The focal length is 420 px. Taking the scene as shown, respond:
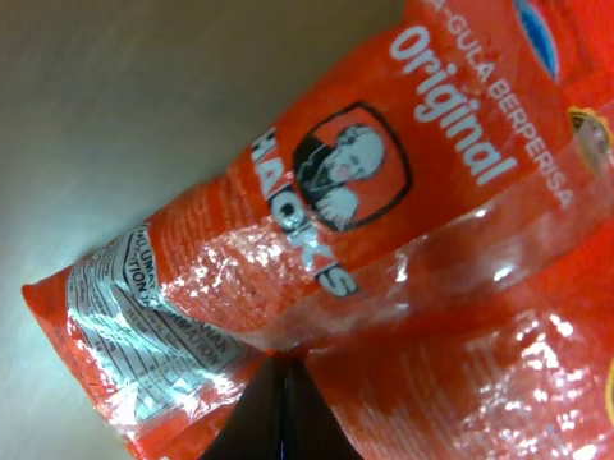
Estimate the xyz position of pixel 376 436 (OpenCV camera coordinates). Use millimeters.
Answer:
(15, 45, 91)

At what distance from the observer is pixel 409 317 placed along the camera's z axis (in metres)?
0.092

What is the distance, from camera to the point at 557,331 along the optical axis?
8.7 cm

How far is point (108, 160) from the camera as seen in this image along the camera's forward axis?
0.111 meters

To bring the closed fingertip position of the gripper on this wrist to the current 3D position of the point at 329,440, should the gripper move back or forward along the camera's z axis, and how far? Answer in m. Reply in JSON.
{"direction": "back", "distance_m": 0.035}

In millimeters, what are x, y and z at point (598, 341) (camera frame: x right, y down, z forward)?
(59, 23, 87)

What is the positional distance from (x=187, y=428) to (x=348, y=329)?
51mm

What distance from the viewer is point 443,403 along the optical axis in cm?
8.8

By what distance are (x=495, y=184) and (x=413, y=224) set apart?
0.67 inches

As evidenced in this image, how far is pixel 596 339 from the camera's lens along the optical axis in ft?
0.285

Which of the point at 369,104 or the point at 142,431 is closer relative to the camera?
the point at 369,104

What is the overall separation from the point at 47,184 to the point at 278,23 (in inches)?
3.20

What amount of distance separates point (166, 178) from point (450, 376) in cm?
8.3

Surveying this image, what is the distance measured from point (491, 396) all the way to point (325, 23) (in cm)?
8.7

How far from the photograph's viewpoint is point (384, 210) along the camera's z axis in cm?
8.4

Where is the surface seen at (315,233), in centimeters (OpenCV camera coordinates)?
(0.2, 0.1, 8.6)

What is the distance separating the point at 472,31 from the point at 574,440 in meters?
0.086

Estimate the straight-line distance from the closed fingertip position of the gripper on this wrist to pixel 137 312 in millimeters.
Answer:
38

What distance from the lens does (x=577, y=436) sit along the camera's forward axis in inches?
3.53

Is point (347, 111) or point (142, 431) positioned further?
point (142, 431)

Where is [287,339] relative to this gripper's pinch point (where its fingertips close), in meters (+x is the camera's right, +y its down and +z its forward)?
(0.001, -0.010, 0.000)

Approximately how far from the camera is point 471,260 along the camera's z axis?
86mm

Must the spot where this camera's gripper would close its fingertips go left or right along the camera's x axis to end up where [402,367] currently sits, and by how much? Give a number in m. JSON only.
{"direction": "right", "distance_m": 0.026}

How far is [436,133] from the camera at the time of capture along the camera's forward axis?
3.21 inches
